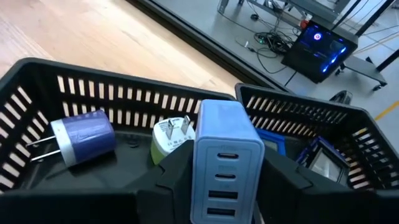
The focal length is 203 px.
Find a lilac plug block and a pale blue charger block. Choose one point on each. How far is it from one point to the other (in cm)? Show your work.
Lilac plug block: pixel (84, 138), depth: about 14.7 cm
Pale blue charger block: pixel (227, 145), depth: about 7.6 cm
Offset in the image plane: about 9.5 cm
Depth offset = 14.7 - 7.6 = 7.1 cm
Distance = sqrt(offset in the image plane^2 + depth offset^2) = sqrt(9.5^2 + 7.1^2) = 11.9 cm
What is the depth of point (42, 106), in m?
0.160
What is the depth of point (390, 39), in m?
2.479
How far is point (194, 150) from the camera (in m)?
0.078
